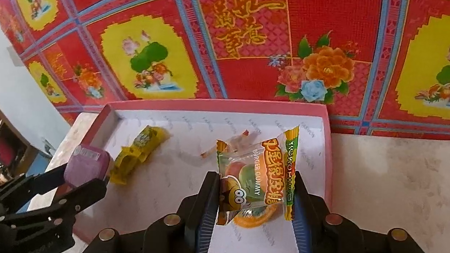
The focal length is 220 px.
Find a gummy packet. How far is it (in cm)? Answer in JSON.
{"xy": [257, 175], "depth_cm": 11.0}
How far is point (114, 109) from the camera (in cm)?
26.6
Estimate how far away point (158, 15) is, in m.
0.159
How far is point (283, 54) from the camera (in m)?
0.168
